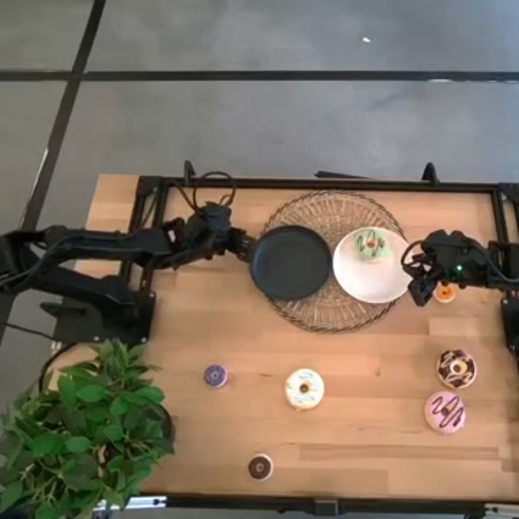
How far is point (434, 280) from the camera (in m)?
0.912
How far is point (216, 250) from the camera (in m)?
0.974
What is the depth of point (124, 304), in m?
0.924
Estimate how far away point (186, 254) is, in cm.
87.6
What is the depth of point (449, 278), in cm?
89.1
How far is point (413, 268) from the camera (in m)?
0.957
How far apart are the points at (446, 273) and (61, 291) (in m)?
0.705
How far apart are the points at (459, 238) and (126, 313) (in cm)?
67.1
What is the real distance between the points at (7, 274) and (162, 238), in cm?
25.4
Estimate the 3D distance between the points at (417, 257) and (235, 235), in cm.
39.6
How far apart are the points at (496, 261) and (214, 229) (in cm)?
51.7
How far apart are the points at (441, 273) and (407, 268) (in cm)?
9.2
